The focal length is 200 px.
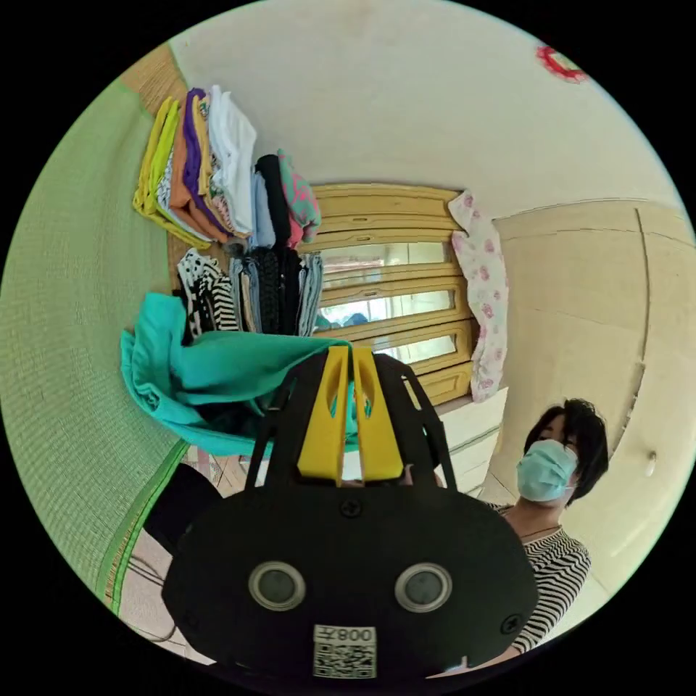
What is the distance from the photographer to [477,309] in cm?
163.6

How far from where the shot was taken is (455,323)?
70.72 inches

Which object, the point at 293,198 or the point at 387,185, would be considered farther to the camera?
the point at 387,185

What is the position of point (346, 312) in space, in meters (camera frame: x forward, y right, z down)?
(1.593, -0.050, -0.332)

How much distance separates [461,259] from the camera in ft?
5.008

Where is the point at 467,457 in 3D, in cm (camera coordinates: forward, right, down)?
(229.4, 156.3, 141.3)

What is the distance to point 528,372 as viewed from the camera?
2.129 meters

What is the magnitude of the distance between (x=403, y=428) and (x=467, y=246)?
202.1 cm

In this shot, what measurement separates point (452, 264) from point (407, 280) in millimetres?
498

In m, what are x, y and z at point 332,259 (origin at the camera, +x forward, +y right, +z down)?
(1.436, -0.151, -0.715)

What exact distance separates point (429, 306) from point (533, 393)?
202.4cm

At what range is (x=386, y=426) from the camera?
0.248 ft

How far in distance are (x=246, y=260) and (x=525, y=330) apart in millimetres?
3089

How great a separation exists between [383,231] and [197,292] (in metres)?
1.371

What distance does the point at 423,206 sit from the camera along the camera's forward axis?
1.382 m

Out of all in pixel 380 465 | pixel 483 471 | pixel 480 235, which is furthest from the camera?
pixel 483 471

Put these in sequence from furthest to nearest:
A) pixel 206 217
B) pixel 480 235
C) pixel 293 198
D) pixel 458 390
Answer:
1. pixel 458 390
2. pixel 480 235
3. pixel 293 198
4. pixel 206 217

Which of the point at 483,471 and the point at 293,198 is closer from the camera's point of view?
the point at 293,198

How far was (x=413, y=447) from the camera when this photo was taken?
0.068 metres

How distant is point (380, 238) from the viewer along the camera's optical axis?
1410mm

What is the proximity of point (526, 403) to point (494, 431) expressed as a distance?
631 mm

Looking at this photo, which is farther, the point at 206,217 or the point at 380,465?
the point at 206,217

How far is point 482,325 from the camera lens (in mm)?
1636
